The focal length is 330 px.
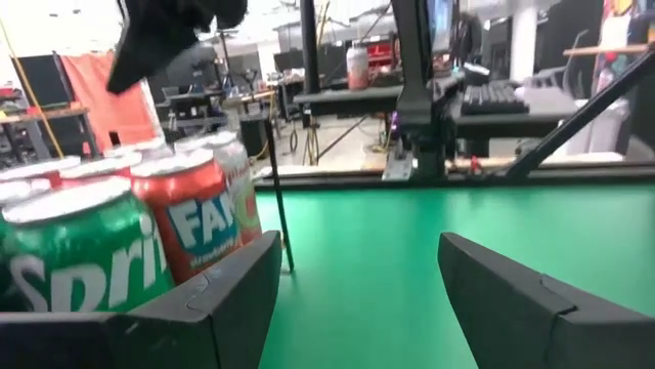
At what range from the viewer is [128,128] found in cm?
466.5

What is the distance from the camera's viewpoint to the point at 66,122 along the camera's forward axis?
3.69 m

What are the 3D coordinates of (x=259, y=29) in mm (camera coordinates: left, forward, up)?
(1074, 4994, 2393)

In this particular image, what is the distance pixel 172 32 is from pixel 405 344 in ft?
0.98

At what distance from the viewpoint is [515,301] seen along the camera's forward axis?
6.9 cm

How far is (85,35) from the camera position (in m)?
4.41

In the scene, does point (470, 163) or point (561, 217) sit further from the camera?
point (470, 163)

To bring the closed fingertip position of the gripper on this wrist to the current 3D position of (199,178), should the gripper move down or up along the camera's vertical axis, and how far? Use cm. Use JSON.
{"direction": "up", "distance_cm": 2.5}

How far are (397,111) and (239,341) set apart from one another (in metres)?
0.52

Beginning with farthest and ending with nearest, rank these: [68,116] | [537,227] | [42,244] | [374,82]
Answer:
[68,116] > [374,82] > [537,227] > [42,244]

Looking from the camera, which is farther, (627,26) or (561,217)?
(627,26)

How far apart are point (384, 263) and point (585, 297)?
12.55 inches

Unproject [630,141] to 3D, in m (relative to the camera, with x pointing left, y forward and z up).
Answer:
(-2.234, 2.440, 0.339)

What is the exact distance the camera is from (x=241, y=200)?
28.0 centimetres

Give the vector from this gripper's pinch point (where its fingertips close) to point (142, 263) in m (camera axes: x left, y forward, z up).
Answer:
(0.106, 0.059, -0.020)

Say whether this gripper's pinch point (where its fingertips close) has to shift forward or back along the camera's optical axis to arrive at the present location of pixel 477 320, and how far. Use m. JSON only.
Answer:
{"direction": "back", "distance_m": 0.026}

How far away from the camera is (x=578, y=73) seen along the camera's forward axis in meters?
2.97

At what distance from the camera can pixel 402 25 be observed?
19.38 inches

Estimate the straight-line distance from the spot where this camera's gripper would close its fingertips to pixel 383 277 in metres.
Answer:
0.26

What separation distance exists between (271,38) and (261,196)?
5080 millimetres

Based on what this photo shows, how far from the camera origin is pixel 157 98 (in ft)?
15.39

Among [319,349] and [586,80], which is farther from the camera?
[586,80]

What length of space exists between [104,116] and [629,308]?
542.9 centimetres

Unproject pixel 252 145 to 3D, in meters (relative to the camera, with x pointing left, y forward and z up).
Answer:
(1.001, 4.250, 0.545)

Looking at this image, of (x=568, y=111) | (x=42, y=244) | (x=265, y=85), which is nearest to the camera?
(x=42, y=244)

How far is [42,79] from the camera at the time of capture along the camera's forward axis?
3743mm

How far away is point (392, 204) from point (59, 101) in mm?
4738
